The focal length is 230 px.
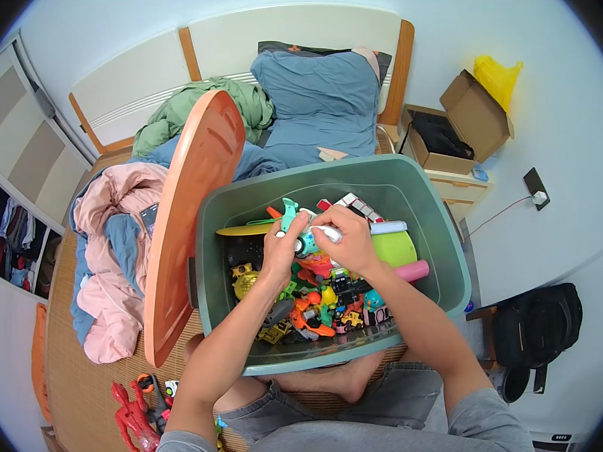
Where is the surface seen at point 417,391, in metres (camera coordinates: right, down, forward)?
(0.284, 0.394, 0.402)

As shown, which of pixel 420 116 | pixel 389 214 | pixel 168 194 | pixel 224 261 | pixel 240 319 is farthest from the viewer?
pixel 420 116

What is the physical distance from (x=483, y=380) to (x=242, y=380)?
0.48 meters

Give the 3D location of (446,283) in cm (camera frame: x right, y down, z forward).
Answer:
(31.2, 12.0, 41.6)

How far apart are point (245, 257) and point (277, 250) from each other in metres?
0.18

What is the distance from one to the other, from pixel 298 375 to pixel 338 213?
42.3cm

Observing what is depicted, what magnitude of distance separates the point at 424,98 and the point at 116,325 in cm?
142.9

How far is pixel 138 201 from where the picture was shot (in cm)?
57.3

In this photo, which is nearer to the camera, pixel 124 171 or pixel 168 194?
pixel 168 194

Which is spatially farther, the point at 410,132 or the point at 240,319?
the point at 410,132

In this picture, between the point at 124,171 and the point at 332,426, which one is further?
the point at 124,171

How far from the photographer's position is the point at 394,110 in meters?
0.81

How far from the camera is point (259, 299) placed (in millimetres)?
327

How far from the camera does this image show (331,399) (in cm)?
49.7

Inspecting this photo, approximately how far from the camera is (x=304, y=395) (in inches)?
19.45

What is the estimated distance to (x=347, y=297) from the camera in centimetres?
53.7

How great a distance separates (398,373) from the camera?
457mm

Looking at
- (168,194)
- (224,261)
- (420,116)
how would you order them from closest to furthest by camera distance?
(168,194), (224,261), (420,116)

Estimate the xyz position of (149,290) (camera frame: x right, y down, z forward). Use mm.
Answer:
(-217, 89, 270)

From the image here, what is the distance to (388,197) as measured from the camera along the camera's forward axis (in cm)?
60.0

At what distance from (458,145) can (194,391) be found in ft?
3.44

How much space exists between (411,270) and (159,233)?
1.645 ft

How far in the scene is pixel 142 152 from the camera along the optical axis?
77.1 cm
